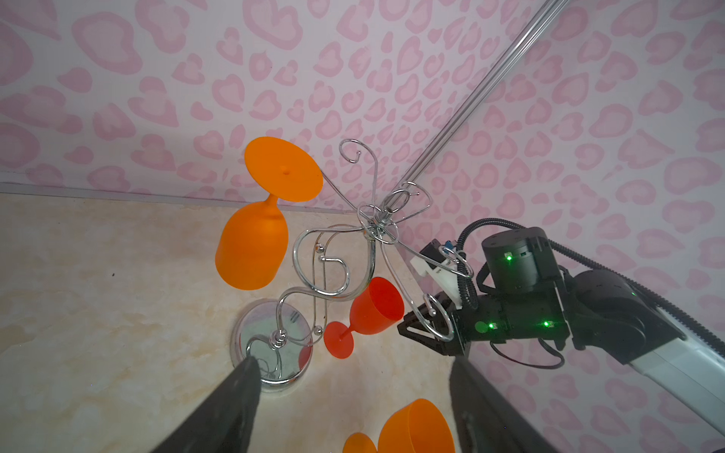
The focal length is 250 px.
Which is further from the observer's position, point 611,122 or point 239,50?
point 611,122

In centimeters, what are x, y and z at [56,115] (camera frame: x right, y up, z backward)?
(-44.0, 15.5, -37.5)

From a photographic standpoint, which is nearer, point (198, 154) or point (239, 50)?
point (239, 50)

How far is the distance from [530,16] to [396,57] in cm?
40.1

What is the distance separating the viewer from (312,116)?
58.2cm

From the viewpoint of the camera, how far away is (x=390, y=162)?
0.833m

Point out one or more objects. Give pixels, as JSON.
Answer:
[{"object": "red plastic wine glass", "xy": [375, 306]}]

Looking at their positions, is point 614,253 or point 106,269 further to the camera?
point 614,253

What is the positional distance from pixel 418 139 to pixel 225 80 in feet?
1.874

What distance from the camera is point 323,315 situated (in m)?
0.566

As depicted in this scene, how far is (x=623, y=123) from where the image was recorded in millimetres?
571

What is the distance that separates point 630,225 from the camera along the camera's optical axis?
56.3 cm

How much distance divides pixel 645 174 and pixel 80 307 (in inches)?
41.40

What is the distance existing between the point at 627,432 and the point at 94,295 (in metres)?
1.049

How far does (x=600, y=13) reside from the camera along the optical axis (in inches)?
23.42

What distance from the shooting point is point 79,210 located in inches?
16.63

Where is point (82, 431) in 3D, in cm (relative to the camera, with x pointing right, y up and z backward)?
(-30.5, -21.6, -28.5)

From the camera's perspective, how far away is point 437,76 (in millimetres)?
667
